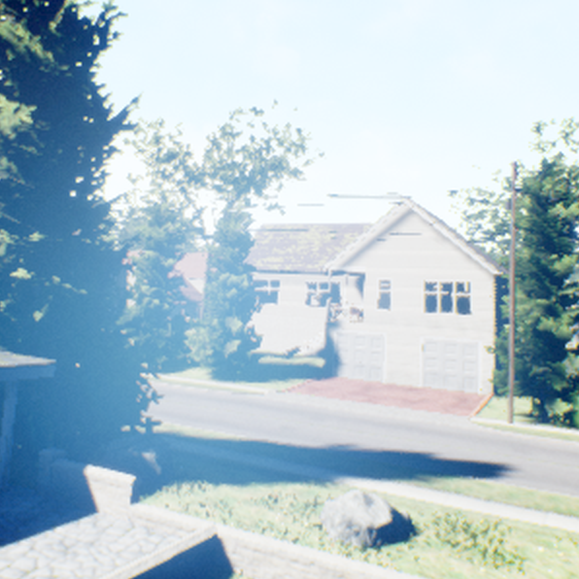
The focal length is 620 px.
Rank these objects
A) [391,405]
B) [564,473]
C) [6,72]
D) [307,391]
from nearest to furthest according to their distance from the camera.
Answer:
1. [6,72]
2. [564,473]
3. [391,405]
4. [307,391]

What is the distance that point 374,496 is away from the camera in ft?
45.5

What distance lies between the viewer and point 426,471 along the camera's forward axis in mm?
19073

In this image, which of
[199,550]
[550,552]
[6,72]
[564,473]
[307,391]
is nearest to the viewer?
[199,550]

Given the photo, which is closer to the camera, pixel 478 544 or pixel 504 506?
pixel 478 544

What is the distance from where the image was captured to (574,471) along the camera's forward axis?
2103 centimetres

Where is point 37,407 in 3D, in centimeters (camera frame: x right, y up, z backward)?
(-668, -304, -1637)

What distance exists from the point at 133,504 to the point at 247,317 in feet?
86.1

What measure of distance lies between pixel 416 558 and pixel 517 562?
2.02 m

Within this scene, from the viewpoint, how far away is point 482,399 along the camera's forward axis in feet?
113

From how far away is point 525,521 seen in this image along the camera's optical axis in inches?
592

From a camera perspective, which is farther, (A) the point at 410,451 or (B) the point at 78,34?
(A) the point at 410,451

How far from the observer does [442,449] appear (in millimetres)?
22783

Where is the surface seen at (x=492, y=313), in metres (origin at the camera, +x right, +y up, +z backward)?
(11.40, -1.21, -36.36)

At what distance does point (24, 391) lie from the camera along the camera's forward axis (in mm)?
16383

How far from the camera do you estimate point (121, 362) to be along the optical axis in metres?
16.3

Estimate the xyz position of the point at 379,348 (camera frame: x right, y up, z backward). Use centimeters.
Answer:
(542, -347, -3916)

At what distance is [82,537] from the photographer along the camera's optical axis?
39.7 ft

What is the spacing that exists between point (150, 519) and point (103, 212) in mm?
7704

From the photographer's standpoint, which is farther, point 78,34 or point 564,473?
point 564,473

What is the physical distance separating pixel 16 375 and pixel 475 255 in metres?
28.5

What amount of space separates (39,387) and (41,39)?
29.5 ft

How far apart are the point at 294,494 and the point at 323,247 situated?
3441cm
